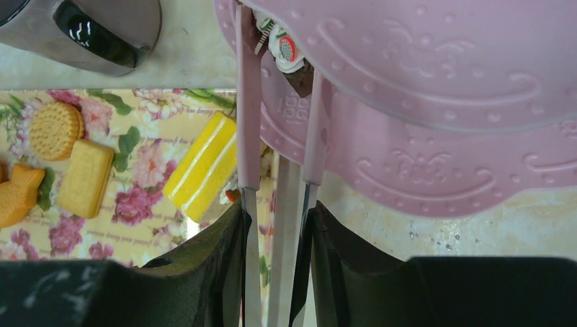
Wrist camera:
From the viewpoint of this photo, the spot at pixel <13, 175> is 24.1cm away.
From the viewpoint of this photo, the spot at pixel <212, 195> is 17.8cm away.
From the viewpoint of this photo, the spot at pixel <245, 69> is 14.2cm away.
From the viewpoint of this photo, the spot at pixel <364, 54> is 7.3cm away.
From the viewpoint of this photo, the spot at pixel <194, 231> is 21.0cm away.
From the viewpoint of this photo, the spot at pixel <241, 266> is 11.7cm away.
